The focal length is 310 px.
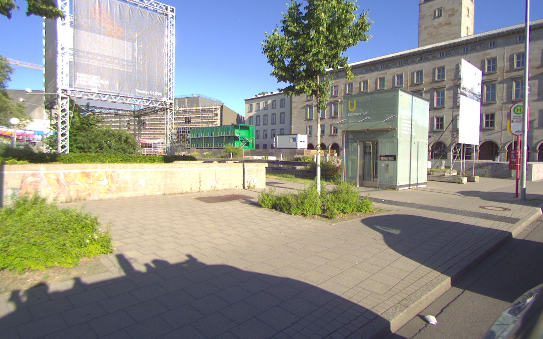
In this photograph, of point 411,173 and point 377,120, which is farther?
point 411,173

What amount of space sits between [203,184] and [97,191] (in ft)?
10.5

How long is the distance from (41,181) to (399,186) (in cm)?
1259

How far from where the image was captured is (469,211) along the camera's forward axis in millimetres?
8244

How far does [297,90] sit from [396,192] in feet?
20.4

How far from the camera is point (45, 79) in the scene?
632 inches

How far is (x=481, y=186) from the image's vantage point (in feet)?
51.8

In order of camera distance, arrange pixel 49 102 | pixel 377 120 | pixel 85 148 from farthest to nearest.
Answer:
1. pixel 49 102
2. pixel 85 148
3. pixel 377 120

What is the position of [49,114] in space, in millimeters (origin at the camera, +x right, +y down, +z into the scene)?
(-12254, -2915, 16740)

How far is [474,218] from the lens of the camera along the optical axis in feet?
24.3

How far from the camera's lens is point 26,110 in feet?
211

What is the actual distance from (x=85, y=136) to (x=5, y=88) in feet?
222

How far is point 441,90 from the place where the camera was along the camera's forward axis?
5379 cm

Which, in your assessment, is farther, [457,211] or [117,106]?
[117,106]

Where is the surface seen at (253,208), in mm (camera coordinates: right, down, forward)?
(-444, 916, 7724)

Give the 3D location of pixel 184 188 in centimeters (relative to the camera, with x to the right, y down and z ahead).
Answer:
(-277, 58, 984)

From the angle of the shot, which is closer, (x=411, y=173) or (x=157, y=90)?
(x=411, y=173)

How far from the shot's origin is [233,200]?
28.4 feet

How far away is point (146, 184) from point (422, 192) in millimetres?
10214

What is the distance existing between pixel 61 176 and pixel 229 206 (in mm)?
4191

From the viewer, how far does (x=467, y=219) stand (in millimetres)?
7397

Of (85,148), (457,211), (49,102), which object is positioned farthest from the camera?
(49,102)

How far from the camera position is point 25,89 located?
12.9 meters
